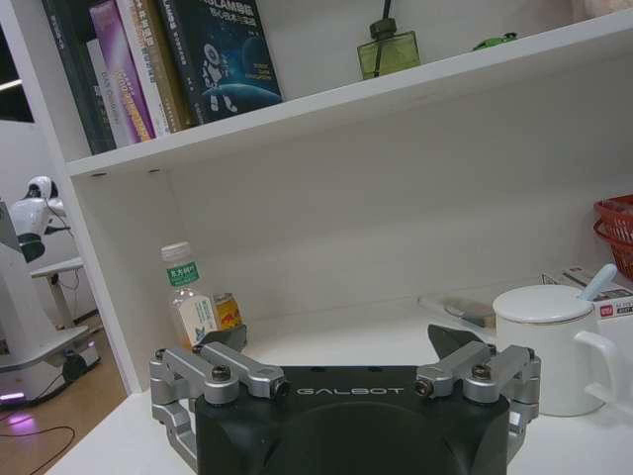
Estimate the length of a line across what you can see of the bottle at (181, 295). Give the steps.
Real size ≈ 4.9 cm
Endpoints: (169, 299), (204, 290)
Size in the image = sqrt((204 - 169)^2 + (299 - 290)^2) = 36 px
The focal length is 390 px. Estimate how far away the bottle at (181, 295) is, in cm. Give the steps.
Distance from the camera = focal length * real size / size in the image = 390 * 4.9 / 36 = 53.1 cm
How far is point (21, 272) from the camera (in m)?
2.337
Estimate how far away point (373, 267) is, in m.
0.699
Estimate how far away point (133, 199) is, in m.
0.620
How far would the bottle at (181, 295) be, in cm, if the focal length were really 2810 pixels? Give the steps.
Distance from the camera = focal length * real size / size in the image = 2810 * 4.9 / 36 = 382.5 cm
